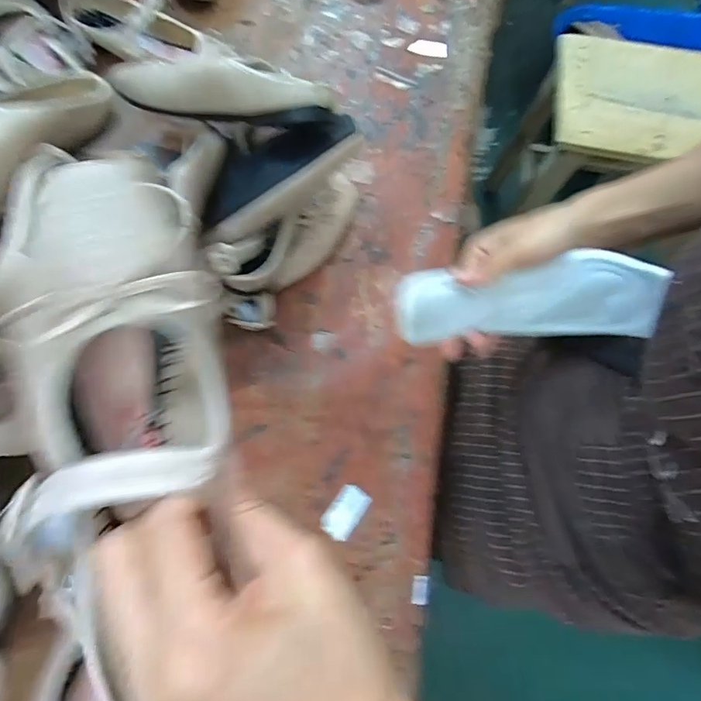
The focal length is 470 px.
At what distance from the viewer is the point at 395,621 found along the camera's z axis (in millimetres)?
409

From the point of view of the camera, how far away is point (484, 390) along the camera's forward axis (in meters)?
0.511

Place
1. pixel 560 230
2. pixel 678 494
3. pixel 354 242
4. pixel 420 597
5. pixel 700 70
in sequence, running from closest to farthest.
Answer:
pixel 678 494, pixel 560 230, pixel 420 597, pixel 354 242, pixel 700 70

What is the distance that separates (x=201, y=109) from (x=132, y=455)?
30.5cm

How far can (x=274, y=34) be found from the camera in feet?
1.658

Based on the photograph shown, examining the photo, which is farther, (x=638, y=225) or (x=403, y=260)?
(x=403, y=260)

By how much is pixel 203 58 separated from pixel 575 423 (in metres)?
0.540

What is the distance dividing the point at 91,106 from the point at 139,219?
0.633 feet

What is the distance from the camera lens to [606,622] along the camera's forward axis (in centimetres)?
46.7

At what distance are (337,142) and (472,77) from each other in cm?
27.6

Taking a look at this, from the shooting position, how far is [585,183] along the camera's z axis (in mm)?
1063

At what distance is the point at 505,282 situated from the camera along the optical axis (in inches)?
14.49

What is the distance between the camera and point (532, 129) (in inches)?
40.02

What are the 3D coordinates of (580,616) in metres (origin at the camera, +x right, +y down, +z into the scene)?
(0.203, 0.226, 0.472)

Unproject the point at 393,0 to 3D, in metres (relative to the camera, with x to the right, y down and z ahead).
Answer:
(0.055, -0.444, 0.528)

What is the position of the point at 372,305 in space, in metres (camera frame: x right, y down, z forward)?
(0.021, -0.049, 0.455)

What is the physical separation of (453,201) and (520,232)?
13.5cm

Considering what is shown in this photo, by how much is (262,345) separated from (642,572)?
0.358 meters

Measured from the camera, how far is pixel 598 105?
754mm

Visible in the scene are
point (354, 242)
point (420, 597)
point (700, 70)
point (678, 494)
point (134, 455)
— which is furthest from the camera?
point (700, 70)

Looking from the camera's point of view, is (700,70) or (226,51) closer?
(226,51)

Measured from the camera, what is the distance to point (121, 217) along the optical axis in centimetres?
19.1
